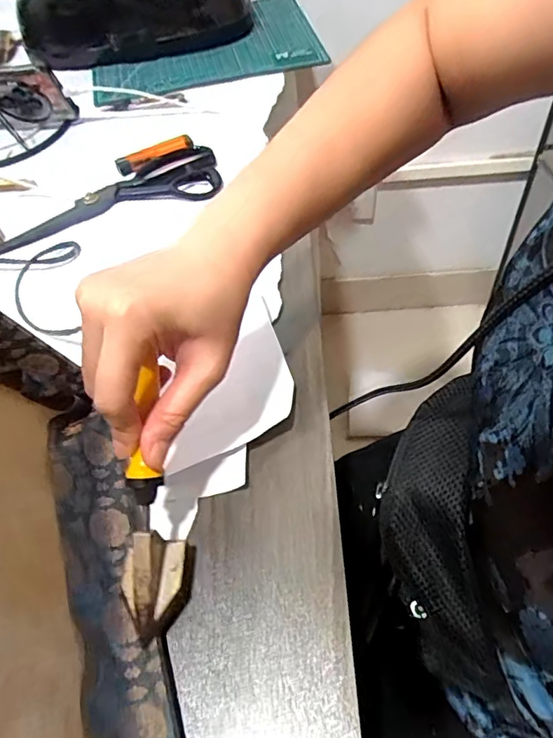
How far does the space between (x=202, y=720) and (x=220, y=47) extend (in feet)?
2.460

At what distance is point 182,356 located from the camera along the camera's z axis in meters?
0.279

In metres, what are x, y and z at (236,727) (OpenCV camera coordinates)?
(-0.021, 0.188, 0.270)

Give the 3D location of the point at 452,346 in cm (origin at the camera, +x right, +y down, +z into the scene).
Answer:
(44.7, -5.6, 132.8)

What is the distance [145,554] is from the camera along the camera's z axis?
28.1cm

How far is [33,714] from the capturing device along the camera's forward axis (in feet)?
0.714

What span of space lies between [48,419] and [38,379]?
2.8 centimetres

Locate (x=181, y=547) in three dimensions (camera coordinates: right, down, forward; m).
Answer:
(-0.055, 0.104, 0.303)

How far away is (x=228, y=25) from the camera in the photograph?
709 millimetres

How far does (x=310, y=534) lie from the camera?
12.67 inches

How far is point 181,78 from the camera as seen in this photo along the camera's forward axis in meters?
0.691

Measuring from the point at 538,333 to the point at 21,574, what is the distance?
258mm

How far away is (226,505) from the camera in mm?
335

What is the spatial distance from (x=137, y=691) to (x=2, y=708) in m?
0.074

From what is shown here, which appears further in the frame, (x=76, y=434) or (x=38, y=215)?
(x=38, y=215)

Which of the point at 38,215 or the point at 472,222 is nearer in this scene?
the point at 38,215

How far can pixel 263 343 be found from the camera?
1.310 feet

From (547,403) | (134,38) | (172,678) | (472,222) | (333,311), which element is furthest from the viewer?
(333,311)

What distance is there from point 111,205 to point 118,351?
0.327 m

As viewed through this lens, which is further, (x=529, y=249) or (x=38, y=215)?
(x=38, y=215)

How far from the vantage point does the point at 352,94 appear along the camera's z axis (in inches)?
12.83

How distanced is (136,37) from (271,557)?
2.214ft

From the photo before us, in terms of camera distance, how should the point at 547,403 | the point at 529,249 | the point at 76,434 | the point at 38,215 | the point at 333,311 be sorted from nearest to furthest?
the point at 547,403, the point at 529,249, the point at 76,434, the point at 38,215, the point at 333,311
